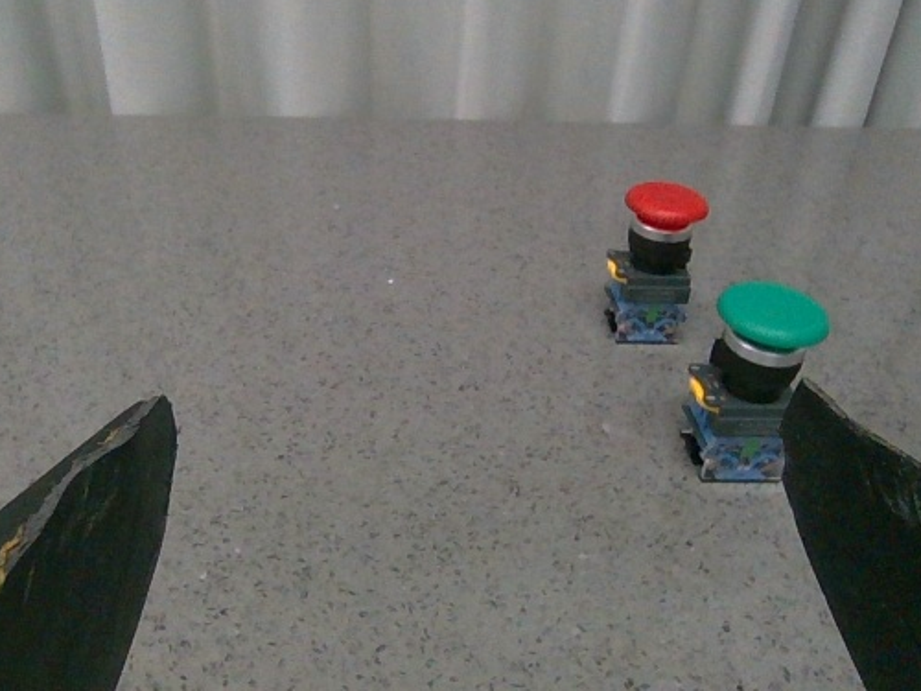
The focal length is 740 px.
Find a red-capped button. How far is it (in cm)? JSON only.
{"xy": [664, 203], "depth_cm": 34.1}
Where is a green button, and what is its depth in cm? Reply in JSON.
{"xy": [770, 314], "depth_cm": 26.1}
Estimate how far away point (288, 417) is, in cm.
32.2
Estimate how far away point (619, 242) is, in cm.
47.0
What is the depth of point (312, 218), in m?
0.497
